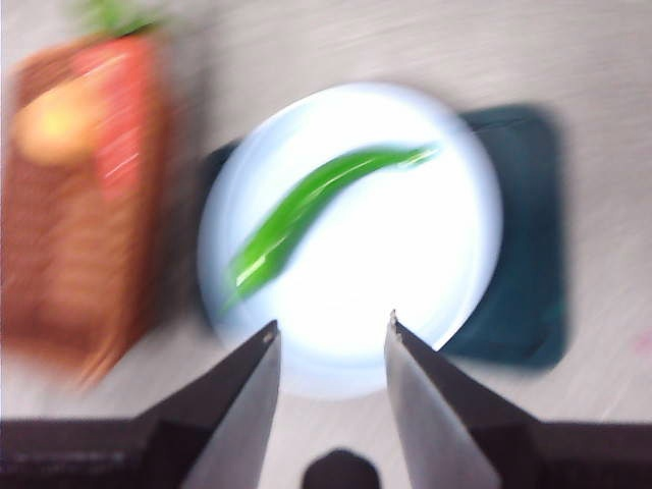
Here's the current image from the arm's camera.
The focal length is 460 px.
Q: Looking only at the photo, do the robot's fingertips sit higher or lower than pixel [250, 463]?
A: The robot's fingertips are higher in the photo.
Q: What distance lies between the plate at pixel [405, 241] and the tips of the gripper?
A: From the end effector fingertips to the plate at pixel [405, 241] it is 186 millimeters.
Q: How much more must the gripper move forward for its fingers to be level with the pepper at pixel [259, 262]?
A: Ignoring sideways offset, the pepper at pixel [259, 262] is ahead of the fingertips along the gripper's axis by 190 millimeters.
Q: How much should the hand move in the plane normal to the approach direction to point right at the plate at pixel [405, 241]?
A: In the gripper frame, pointing the fingers straight at the plate at pixel [405, 241] calls for a shift of 47 millimeters to the right and 36 millimeters down.
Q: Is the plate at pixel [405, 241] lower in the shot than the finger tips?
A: No.
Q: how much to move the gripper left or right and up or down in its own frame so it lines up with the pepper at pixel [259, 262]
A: The alignment correction needed for the pepper at pixel [259, 262] in the tool frame is 53 millimeters to the left and 57 millimeters down.
